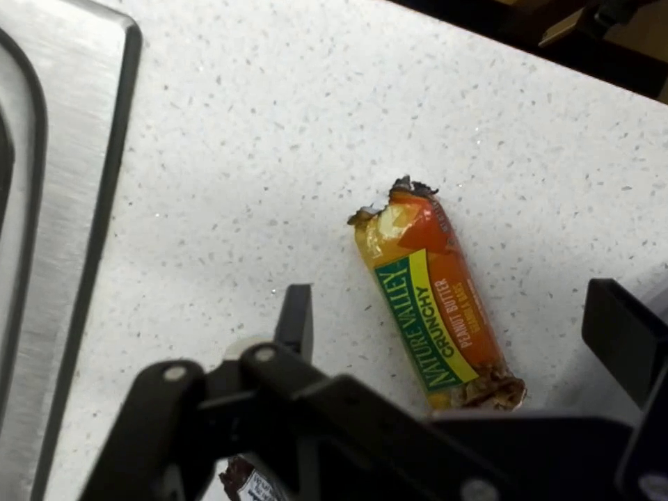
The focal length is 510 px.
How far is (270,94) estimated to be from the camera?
0.230 meters

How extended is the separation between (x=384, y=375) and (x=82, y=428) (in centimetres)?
16.2

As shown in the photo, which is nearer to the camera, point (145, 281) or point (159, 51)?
point (159, 51)

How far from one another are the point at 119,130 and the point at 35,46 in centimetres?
4.9

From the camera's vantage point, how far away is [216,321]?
0.844 feet

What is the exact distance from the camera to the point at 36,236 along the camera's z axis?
0.249 meters

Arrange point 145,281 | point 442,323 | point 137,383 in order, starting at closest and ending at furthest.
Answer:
point 137,383
point 442,323
point 145,281

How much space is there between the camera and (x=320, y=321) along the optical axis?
25.5 centimetres

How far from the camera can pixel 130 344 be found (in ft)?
0.860

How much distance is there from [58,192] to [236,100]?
0.310 ft

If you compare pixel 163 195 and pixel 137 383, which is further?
pixel 163 195

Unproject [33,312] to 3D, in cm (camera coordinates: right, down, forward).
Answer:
(-14.8, 3.1, 25.7)

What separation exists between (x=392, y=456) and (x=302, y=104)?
0.605ft

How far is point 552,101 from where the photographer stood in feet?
0.739

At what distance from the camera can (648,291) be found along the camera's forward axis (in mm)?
231

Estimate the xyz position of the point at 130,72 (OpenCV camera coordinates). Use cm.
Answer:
(-9.1, -8.0, 23.0)

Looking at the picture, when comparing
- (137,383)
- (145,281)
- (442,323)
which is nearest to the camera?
(137,383)

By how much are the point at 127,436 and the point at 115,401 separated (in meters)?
0.203

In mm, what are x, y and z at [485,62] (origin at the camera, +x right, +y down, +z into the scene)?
(67, -83, 223)

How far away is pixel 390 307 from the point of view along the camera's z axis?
9.02 inches

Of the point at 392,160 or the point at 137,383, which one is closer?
the point at 137,383

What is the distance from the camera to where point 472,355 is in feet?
0.750

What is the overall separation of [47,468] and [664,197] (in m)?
0.344
